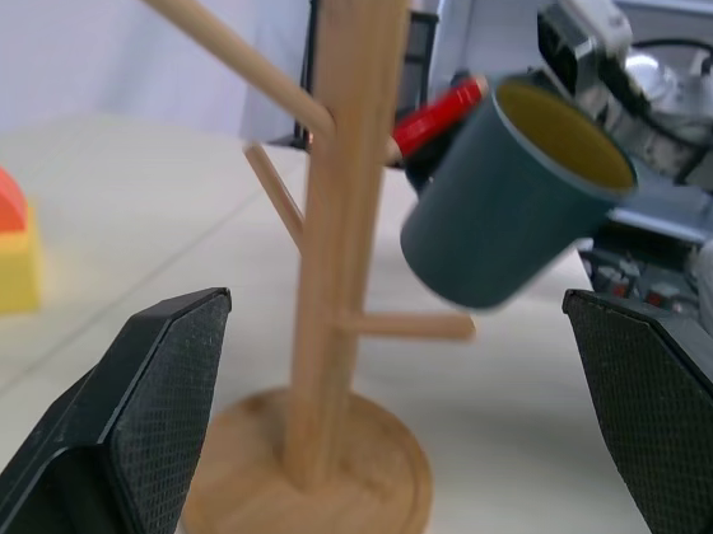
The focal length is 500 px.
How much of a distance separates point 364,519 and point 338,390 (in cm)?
6.8

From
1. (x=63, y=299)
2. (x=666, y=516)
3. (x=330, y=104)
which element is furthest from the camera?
(x=63, y=299)

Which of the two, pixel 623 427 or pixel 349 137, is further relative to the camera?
pixel 349 137

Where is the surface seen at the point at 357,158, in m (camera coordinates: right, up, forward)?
(0.000, 0.036, 0.168)

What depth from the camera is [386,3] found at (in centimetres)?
14.9

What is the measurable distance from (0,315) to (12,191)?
9.3 cm

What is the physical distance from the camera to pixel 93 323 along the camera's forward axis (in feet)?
1.140

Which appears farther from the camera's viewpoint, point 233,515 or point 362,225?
point 233,515

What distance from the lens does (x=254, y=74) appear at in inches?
5.67

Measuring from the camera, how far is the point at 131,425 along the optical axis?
62 mm

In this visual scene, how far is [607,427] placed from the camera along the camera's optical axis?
8.4 centimetres

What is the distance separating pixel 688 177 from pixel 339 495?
0.306m

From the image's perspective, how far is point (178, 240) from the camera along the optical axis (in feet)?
1.542

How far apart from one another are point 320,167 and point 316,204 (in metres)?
0.014

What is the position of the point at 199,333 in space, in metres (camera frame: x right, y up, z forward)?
(-0.027, -0.011, 0.085)

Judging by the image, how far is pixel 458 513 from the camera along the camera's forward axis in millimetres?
254

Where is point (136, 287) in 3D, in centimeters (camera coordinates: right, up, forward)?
(-17.3, -1.7, 39.3)

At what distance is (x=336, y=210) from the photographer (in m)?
0.175

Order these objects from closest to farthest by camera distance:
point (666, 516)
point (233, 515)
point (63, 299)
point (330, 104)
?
point (666, 516) < point (330, 104) < point (233, 515) < point (63, 299)

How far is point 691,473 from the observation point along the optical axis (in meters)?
0.064

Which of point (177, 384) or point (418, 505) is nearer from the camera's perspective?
point (177, 384)

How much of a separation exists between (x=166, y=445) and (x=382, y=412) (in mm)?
234

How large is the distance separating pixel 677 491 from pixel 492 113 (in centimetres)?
17.0
